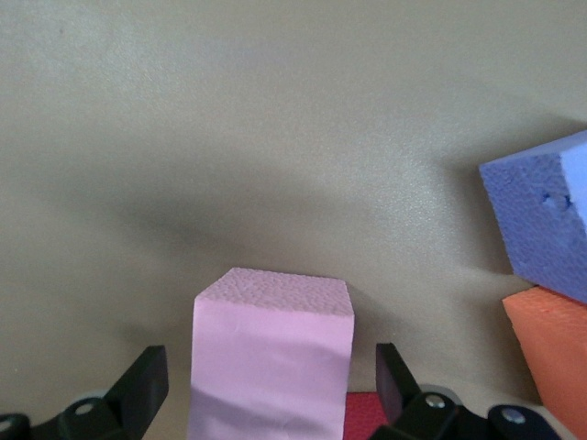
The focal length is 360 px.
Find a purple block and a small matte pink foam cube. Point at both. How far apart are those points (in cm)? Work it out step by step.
Purple block: pixel (535, 185), depth ≈ 13.7 cm
Small matte pink foam cube: pixel (273, 332), depth ≈ 12.1 cm
Gap in the image plane ≈ 11.3 cm
Depth gap = 13.7 - 12.1 = 1.6 cm
Total distance = √(gap in the image plane² + depth gap²) = √(11.3² + 1.6²) = 11.4 cm
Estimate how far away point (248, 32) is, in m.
0.179
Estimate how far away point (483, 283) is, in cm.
17.9
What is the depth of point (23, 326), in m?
0.198
